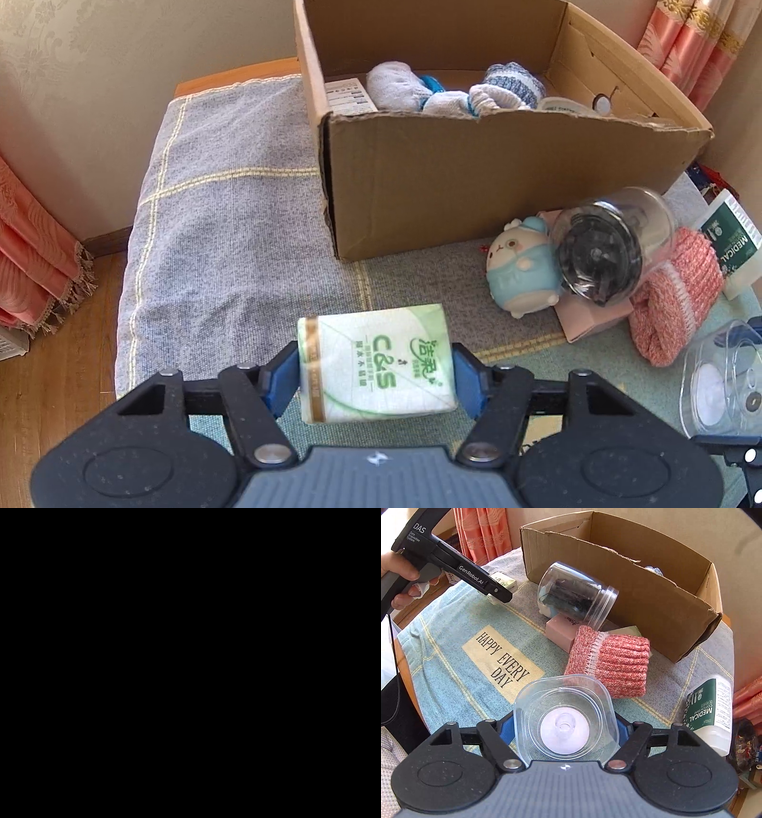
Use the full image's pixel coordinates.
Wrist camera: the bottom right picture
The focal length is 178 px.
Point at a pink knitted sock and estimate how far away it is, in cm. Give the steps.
Pixel: (610, 660)
Opposite edges: (569, 655), (647, 671)
Size in pixels = sqrt((647 - 569)**2 + (671 - 655)**2) = 80 px
Physical size ~ 7.5 cm
Distance from the camera = focal length * physical size / size in pixels = 178 * 7.5 / 80 = 16.7 cm
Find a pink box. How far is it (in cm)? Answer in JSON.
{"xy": [559, 629], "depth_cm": 19.8}
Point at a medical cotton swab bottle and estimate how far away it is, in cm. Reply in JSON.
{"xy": [710, 715], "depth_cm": 12.2}
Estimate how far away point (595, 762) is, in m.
0.057
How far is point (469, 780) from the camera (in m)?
0.042
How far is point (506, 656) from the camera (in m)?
0.213
